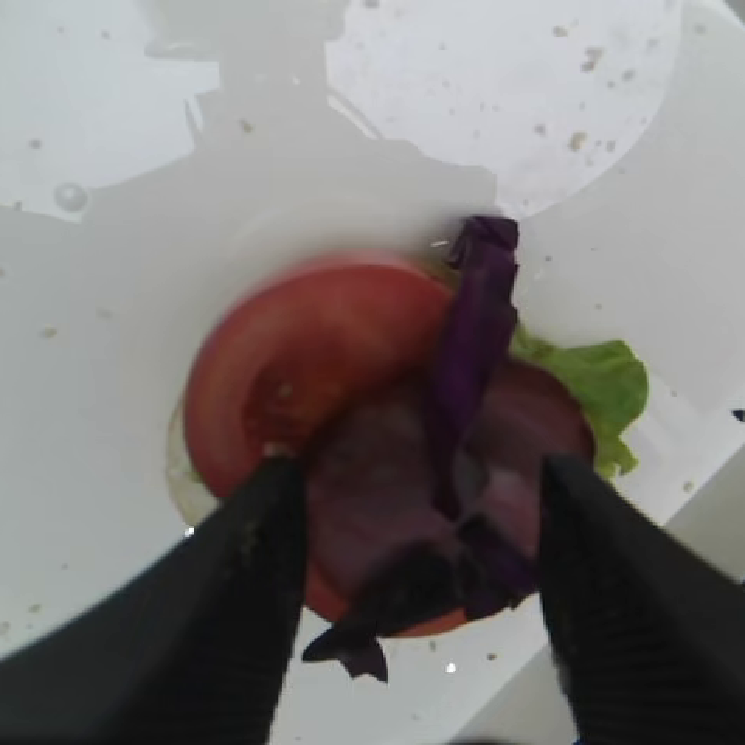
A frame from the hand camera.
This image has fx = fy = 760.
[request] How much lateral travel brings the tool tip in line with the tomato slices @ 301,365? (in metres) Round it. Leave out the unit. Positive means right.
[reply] -0.02
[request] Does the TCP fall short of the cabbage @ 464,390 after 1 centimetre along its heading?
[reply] Yes.
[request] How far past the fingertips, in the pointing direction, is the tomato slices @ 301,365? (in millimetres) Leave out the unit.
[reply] 28
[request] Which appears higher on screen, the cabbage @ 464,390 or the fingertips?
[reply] The cabbage @ 464,390.
